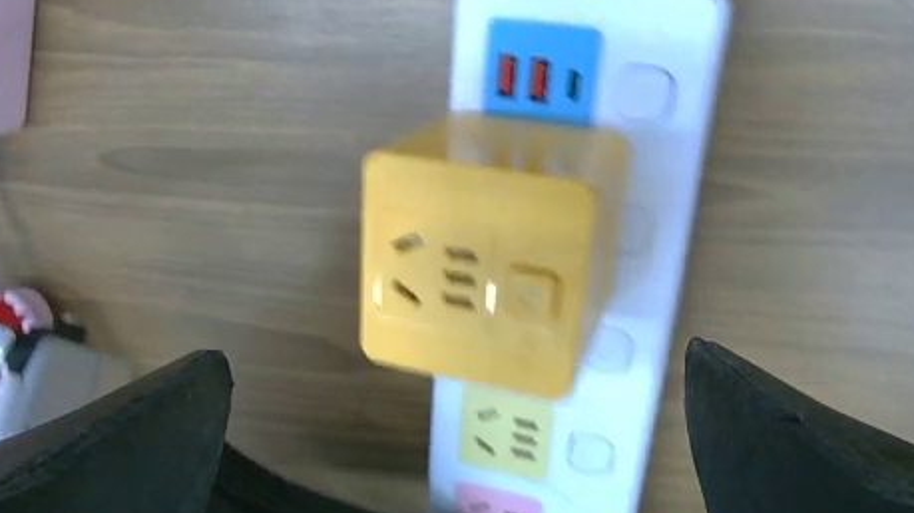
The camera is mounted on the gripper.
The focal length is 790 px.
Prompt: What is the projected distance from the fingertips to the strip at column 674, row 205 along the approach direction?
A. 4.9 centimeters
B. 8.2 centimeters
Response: B.

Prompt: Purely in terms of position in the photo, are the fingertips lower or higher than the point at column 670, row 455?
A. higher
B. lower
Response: A.

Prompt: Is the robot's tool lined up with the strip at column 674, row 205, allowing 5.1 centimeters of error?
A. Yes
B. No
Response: B.

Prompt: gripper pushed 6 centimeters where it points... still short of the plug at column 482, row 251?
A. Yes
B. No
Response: B.

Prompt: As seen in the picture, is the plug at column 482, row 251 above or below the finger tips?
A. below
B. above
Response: B.

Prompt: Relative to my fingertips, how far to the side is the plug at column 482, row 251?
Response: right: 0.6 centimeters

